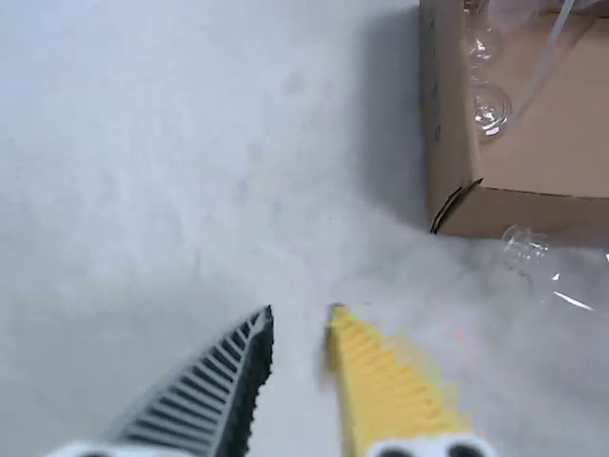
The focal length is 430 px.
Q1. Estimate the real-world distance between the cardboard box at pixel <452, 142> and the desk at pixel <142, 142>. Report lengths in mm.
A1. Somewhere around 137 millimetres.

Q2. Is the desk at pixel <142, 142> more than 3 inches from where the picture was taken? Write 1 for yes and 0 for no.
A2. 1

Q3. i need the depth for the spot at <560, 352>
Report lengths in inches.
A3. About 6.8 inches from the camera.

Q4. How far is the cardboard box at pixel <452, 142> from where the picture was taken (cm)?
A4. About 17.1 centimetres from the camera.

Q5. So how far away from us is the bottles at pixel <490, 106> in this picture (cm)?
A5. Somewhere near 21.3 centimetres.

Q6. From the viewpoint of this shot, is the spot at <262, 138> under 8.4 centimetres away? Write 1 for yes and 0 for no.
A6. 0

